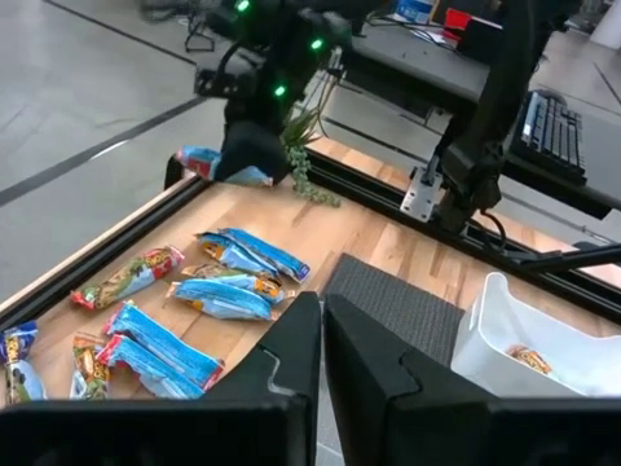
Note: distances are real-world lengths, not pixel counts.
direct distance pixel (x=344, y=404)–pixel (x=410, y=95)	97.2 cm.
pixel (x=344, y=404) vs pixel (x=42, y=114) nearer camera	Pixel (x=344, y=404).
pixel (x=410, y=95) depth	96.4 cm.
